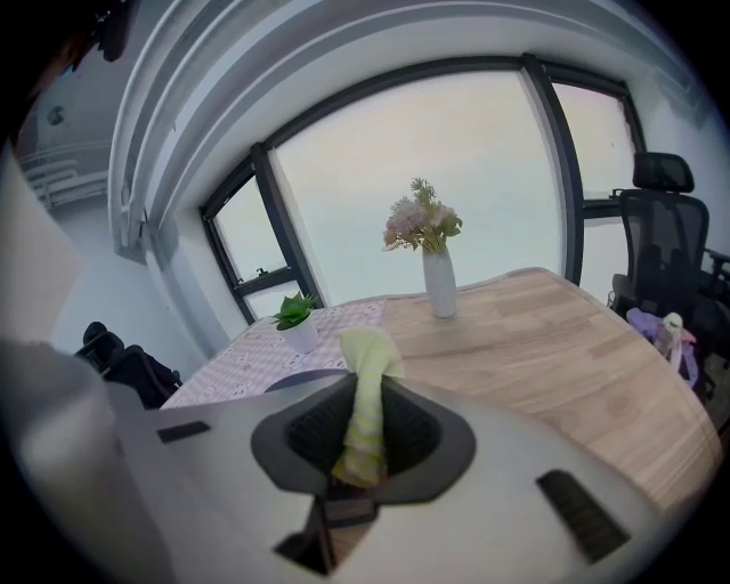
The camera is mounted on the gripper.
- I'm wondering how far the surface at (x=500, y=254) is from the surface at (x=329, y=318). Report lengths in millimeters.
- Around 948 millimeters.
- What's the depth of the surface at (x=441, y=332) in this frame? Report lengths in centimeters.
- Roughly 38.0 centimeters from the viewpoint.
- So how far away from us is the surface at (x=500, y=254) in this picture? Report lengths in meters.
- 0.812 meters.
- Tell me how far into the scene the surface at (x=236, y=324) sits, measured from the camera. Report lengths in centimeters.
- About 143.5 centimeters from the camera.
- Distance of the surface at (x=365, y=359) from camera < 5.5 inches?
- yes
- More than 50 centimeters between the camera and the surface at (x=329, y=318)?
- yes
